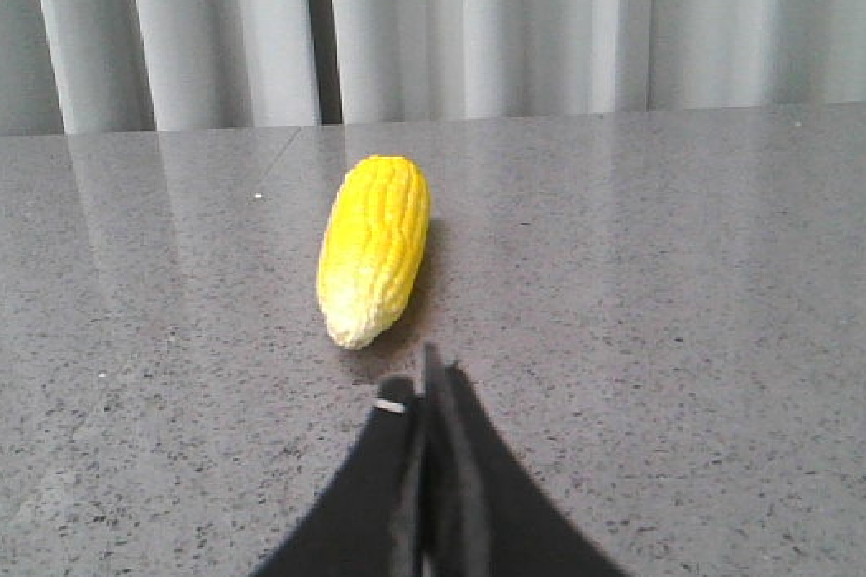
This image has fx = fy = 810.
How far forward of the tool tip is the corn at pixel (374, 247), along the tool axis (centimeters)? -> 23.1
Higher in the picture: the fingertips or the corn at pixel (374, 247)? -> the corn at pixel (374, 247)
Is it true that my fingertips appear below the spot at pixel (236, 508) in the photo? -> no
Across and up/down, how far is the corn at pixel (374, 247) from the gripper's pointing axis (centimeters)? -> left by 2.2; down by 6.9
